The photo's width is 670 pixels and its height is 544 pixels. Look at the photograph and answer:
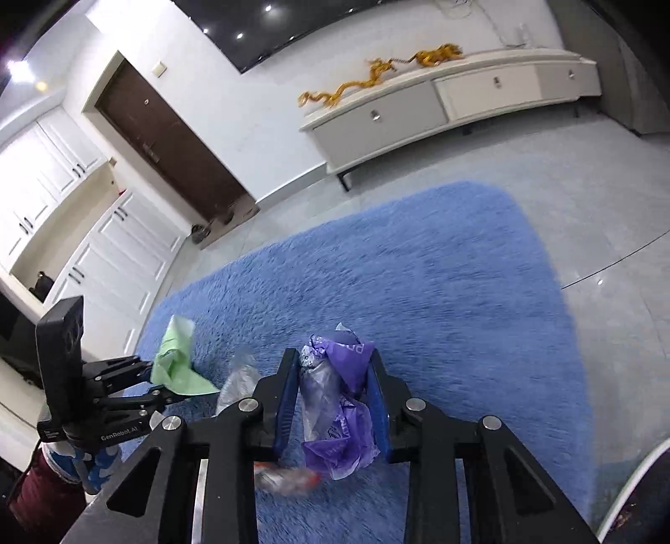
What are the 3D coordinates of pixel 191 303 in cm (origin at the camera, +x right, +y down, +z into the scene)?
(-20.1, 1.8, 33.4)

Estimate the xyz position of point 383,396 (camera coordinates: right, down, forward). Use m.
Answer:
(0.019, 0.038, 0.087)

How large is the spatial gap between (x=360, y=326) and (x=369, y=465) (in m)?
0.09

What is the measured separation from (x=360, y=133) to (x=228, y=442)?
121.5 cm

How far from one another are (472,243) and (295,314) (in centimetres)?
14.3

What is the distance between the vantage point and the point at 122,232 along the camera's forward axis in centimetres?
159.5

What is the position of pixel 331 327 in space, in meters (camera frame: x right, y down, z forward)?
(0.000, 0.025, 0.177)

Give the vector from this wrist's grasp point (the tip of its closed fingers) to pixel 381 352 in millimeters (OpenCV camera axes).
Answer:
(29, -1, 17)

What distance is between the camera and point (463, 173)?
0.88 meters

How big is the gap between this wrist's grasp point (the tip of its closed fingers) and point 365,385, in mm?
24

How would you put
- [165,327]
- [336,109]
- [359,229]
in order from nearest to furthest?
[359,229], [165,327], [336,109]

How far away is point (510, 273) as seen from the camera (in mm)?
125

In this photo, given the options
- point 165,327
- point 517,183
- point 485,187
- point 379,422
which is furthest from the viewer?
point 517,183

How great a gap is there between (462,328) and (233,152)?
1629 millimetres

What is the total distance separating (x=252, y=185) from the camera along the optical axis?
152.8 cm

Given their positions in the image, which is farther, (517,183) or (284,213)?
(284,213)

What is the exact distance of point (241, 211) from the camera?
194.4cm

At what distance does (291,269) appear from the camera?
0.24 metres

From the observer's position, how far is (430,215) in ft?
0.60

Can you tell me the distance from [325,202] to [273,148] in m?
0.49

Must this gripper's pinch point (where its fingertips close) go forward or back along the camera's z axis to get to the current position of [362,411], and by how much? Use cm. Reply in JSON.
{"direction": "back", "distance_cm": 2.3}

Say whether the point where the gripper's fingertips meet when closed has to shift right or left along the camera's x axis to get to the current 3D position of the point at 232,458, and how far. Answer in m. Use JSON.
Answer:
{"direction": "left", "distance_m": 0.028}

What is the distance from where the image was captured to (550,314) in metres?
0.10

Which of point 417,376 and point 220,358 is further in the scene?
point 220,358

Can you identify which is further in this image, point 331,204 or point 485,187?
point 331,204

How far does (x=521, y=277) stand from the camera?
12.0 cm

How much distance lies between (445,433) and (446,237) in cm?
13.7
